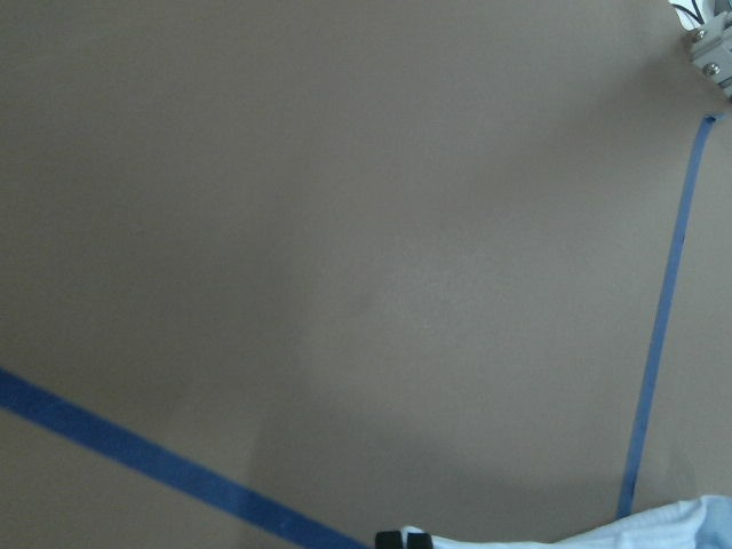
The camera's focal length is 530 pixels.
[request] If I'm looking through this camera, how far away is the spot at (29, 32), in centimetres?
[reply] 18.9 cm
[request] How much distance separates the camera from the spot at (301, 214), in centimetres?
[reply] 22.1 cm
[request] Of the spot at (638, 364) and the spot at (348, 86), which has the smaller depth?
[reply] the spot at (348, 86)
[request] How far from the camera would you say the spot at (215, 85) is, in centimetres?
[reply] 21.6 cm
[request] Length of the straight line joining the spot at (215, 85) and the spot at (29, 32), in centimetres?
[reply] 6.6 cm
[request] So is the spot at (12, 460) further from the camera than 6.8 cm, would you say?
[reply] yep
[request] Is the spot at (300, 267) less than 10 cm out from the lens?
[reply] nope
